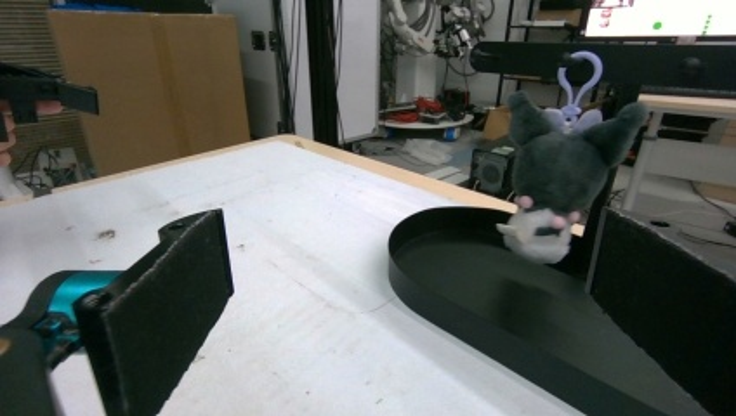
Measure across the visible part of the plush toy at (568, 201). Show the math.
Actual size ≈ 10.8 cm
Edge pixels: (563, 257), (576, 117)
Size in pixels = sqrt((576 - 563)^2 + (257 - 117)^2) = 141 px
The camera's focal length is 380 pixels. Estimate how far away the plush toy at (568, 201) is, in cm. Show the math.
Depth = focal length * actual size / size in pixels = 380 * 10.8 / 141 = 29.1 cm
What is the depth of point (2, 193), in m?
1.753
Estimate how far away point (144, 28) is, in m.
1.622
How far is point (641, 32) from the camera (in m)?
1.333
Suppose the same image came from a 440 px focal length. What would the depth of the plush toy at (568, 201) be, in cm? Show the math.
Depth = focal length * actual size / size in pixels = 440 * 10.8 / 141 = 33.7 cm
